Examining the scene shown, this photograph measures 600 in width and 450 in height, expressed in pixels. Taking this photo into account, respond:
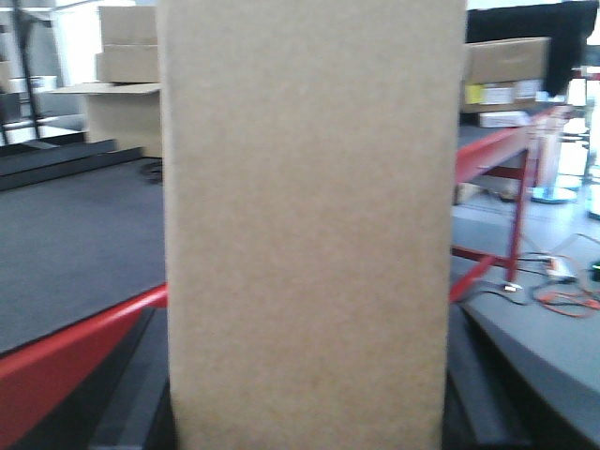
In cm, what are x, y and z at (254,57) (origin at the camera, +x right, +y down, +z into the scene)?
(-0.7, -2.3, 6.9)

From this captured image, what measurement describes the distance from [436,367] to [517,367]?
1.3 cm

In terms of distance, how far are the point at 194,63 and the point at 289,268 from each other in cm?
3.5

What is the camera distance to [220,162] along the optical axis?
0.071m

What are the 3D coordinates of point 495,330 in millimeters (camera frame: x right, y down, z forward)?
(38, 23, 90)

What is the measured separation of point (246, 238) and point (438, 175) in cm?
3.4

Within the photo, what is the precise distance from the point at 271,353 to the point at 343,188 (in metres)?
0.031

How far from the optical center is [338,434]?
8.3 centimetres

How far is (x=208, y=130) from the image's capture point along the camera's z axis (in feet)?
0.232

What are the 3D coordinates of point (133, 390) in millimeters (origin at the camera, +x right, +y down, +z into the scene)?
(-27, 30, 77)

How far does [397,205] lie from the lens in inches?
2.93

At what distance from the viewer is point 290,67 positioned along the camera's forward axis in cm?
6.9

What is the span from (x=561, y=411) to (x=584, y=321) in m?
2.553

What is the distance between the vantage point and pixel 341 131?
0.070 m

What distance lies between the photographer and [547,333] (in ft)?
6.991

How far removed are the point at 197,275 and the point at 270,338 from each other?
0.64 inches

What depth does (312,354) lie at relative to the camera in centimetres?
7.9

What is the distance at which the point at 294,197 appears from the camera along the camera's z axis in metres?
0.072
